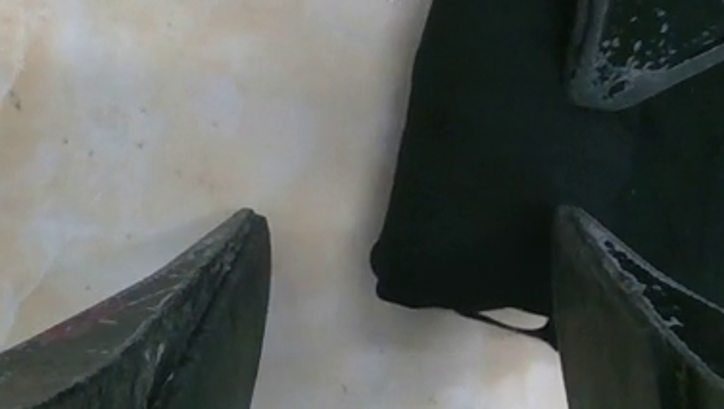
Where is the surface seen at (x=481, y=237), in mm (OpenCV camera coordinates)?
(24, 6, 163)

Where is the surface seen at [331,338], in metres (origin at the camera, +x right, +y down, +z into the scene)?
(-0.006, 0.026, 0.168)

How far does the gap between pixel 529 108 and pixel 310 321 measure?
5.9cm

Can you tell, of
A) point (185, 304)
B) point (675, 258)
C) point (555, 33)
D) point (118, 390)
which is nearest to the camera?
point (118, 390)

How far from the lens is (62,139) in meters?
0.14

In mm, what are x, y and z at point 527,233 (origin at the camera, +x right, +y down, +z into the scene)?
(33, 6, 165)

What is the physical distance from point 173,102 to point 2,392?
78mm

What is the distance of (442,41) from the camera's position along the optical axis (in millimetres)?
160

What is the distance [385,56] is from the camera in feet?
0.55

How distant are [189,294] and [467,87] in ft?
0.25

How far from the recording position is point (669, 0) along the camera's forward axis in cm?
13.7

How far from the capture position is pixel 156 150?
146 millimetres

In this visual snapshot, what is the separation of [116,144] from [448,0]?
0.07 metres

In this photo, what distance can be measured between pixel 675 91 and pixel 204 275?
4.81 inches

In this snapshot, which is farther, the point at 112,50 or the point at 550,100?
the point at 550,100

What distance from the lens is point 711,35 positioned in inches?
5.54

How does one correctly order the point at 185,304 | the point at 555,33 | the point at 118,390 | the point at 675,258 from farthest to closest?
the point at 675,258 → the point at 555,33 → the point at 185,304 → the point at 118,390

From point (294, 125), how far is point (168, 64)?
0.087 ft

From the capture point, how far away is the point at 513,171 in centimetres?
16.3

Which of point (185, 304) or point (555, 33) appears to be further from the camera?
point (555, 33)

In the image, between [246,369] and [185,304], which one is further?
[246,369]

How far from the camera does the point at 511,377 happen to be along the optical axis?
19.4cm

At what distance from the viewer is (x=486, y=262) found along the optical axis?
16.4 centimetres
